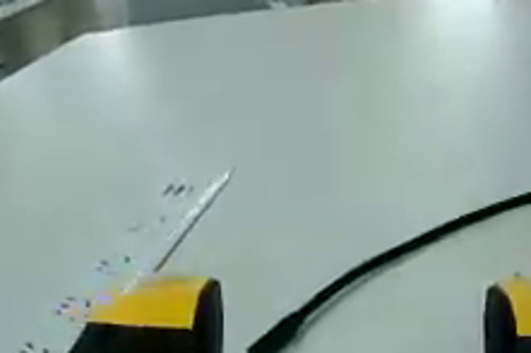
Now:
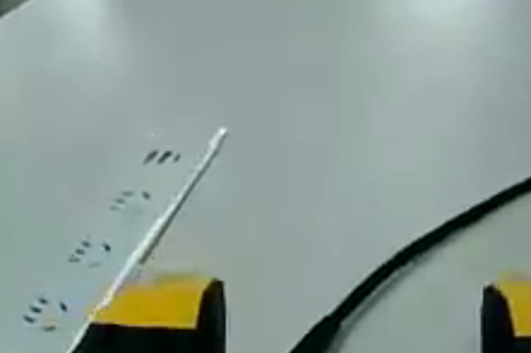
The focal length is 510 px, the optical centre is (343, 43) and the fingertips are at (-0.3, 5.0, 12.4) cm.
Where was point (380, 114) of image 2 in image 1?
[369, 153]
